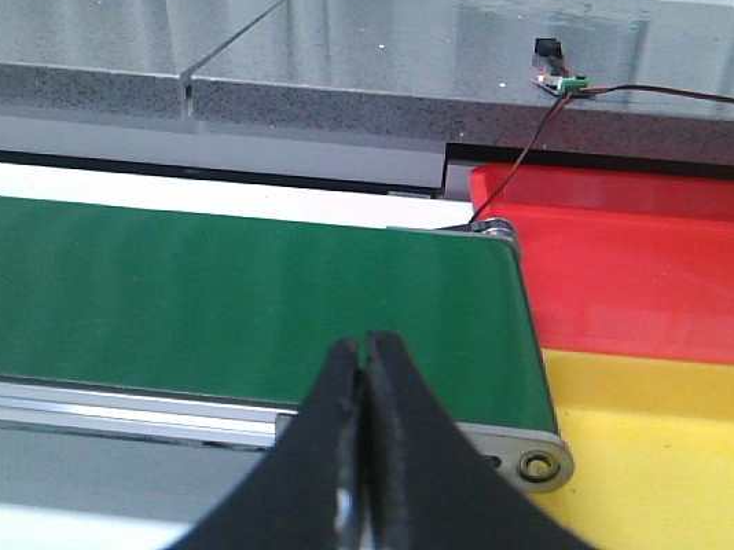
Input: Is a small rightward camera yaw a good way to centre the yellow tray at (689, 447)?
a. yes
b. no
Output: a
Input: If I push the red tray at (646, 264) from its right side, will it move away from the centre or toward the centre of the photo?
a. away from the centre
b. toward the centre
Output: b
